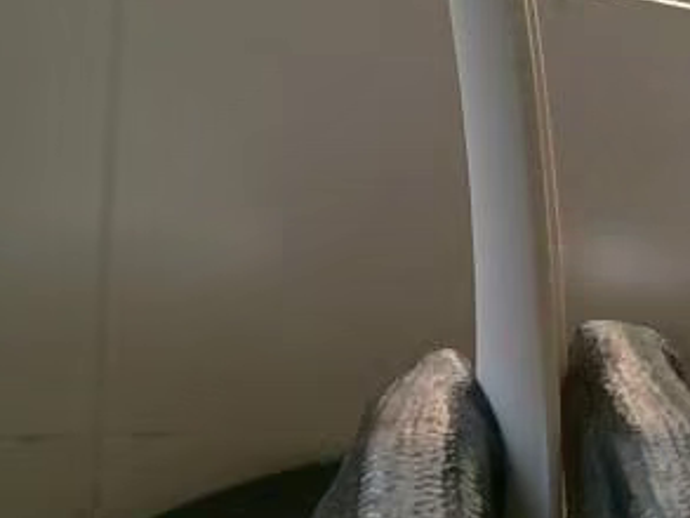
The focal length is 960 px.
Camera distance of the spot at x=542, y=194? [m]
0.084 m

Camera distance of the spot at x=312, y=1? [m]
0.384 m

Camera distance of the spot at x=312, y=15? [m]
0.386 m

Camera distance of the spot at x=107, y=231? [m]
0.393 m

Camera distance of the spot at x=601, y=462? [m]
0.072 m

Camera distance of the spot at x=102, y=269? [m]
0.399 m

